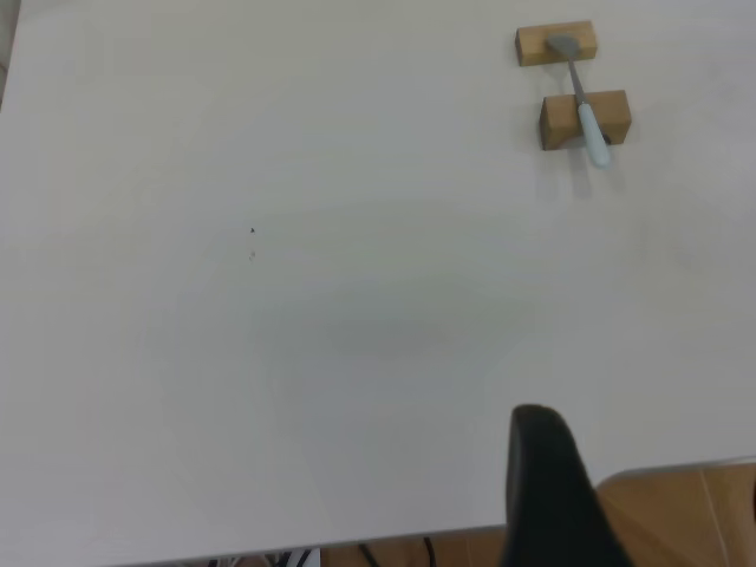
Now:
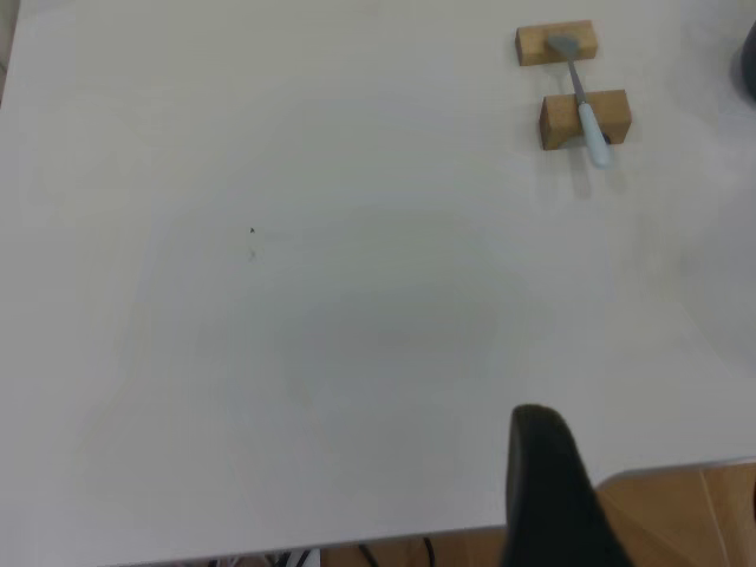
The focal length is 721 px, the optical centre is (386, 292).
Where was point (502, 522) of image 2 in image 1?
[503, 522]
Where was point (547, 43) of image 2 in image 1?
[547, 43]
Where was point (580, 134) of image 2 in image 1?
[580, 134]
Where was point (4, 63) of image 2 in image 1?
[4, 63]
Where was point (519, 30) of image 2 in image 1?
[519, 30]
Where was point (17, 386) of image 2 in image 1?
[16, 386]
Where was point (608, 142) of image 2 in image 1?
[608, 142]
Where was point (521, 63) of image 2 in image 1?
[521, 63]
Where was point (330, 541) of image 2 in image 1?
[329, 541]
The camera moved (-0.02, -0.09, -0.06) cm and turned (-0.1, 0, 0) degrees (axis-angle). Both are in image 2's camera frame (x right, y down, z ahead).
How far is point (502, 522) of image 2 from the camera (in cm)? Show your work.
Same point in image 1: (503, 522)
Lens distortion: small
With the camera's turn undone = (503, 522) rotated by (0.1, 0, 0) degrees = (503, 521)
Disparity in x = 503 − 502 = 1 px, too small to triangulate
Depth by eye ≈ 45.0 cm
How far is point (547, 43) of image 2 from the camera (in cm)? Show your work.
Same point in image 1: (547, 43)
Lens distortion: small
With the camera's turn undone = (547, 43) rotated by (0.1, 0, 0) degrees = (547, 42)
Disparity in y = 42 − 43 = -1 px, too small to triangulate
Depth by eye ≈ 59.2 cm
